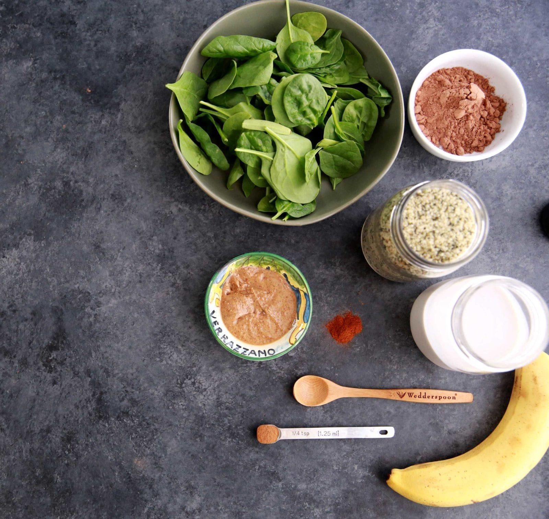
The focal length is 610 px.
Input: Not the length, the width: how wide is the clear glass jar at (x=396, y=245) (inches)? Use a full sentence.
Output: The width of the clear glass jar at (x=396, y=245) is 2.4 inches.
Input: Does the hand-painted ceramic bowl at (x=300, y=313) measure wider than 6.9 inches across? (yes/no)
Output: No
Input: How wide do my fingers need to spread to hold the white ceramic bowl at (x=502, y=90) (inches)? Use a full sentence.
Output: The physical width of the white ceramic bowl at (x=502, y=90) comes out to 3.3 inches.
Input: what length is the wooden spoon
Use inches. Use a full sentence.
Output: The true length of the wooden spoon, not its pixel size, is 5.2 inches.
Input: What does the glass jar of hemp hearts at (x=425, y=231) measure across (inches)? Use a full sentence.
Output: The breadth of the glass jar of hemp hearts at (x=425, y=231) is about 3.3 inches.
